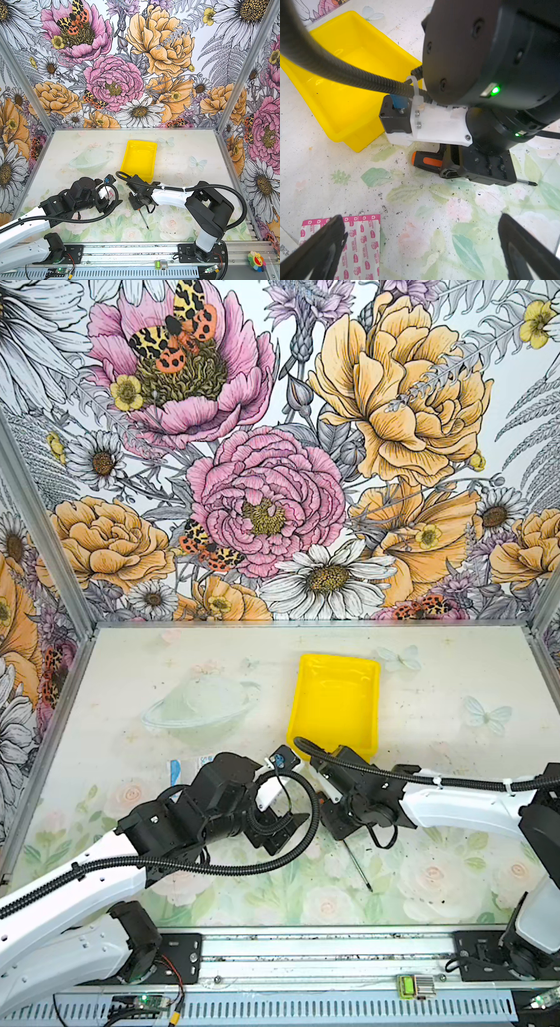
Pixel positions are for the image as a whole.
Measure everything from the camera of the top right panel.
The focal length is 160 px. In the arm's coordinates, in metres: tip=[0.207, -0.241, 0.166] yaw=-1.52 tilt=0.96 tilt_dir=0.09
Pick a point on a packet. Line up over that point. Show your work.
Packet: pixel (361, 242)
Where the gripper would land: (428, 225)
Offset right in the image: about -0.096 m
Offset up in the image: about -0.019 m
Image right, in the arm's axes = (cos(yaw), sin(yaw)) = (cos(-1.52), sin(-1.52)) = (0.051, -0.999)
Image up, in the arm's axes = (-sin(yaw), cos(yaw)) = (0.999, 0.051)
Move = offset right * image right + offset up * image up = -0.096 * (0.051, -0.999) + (-0.019) * (0.999, 0.051) = (-0.024, 0.095) m
Goal = tip + move = (0.207, -0.241) + (-0.024, 0.095) = (0.183, -0.146) m
Length of the move = sqrt((-0.024)^2 + 0.095^2) = 0.098 m
Lined up before moving (within 0.02 m)? 0.098 >= 0.02, so no
